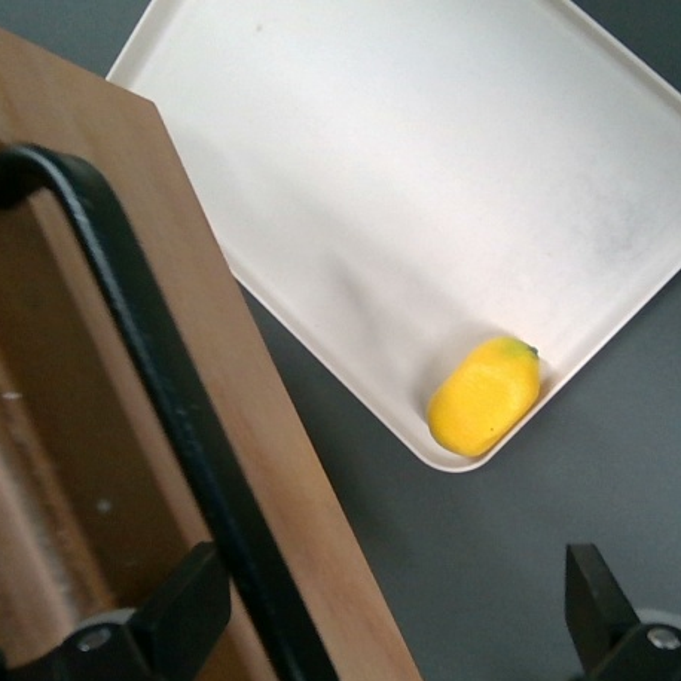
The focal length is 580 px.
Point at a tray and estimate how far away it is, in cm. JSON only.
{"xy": [430, 177], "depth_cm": 36.8}
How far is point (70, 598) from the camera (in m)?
0.127
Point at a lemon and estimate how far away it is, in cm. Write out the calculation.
Location: (489, 390)
Opposite edges: (441, 443), (531, 347)
Size in pixels = √((531 - 441)² + (443 - 347)²) = 132 px
Actual size ≈ 8.0 cm
Depth = focal length × actual size / size in pixels = 580 × 8.0 / 132 = 35.2 cm
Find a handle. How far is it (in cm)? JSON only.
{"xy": [5, 177], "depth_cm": 14.2}
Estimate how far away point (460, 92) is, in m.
0.356
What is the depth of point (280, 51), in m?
0.381
